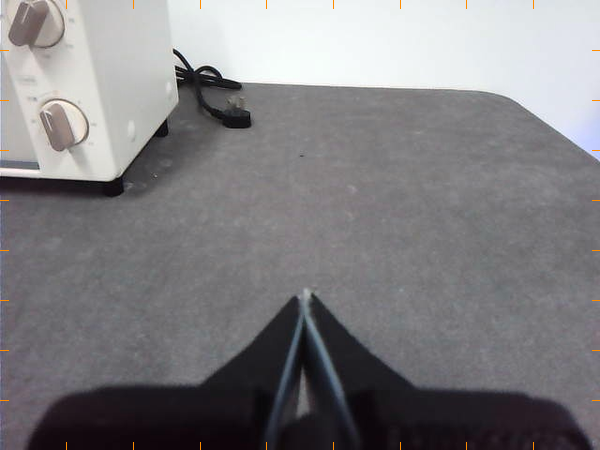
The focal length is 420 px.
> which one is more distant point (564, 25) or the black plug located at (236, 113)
point (564, 25)
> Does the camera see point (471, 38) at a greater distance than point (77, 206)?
yes
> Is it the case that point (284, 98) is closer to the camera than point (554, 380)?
no
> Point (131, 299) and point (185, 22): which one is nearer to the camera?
point (131, 299)
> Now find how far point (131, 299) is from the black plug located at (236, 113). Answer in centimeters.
32.8 centimetres
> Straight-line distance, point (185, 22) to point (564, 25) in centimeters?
59.9 centimetres
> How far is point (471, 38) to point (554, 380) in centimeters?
59.2 centimetres
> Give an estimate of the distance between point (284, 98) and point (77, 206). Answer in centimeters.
37.5 centimetres
